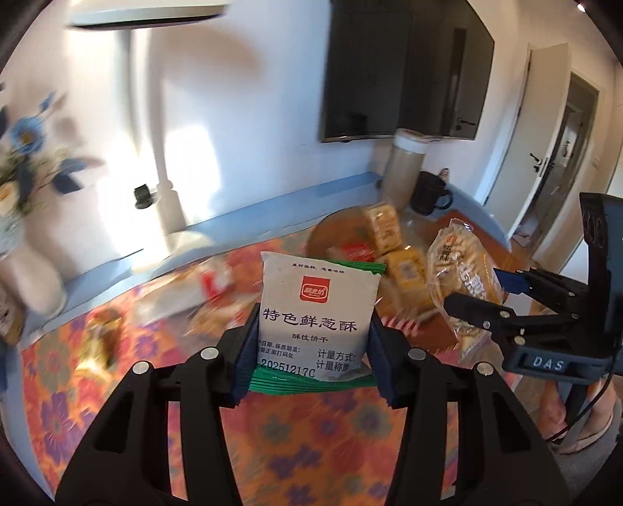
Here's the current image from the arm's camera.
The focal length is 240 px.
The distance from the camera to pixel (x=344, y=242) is 0.35 m.
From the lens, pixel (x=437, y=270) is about 0.17 m away.
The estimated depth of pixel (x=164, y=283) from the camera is 0.24 m.
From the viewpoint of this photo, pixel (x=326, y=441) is 0.19 m away.
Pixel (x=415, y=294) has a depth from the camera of 0.28 m.
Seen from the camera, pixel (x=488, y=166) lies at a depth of 1.70 m.
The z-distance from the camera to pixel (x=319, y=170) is 0.56 m.
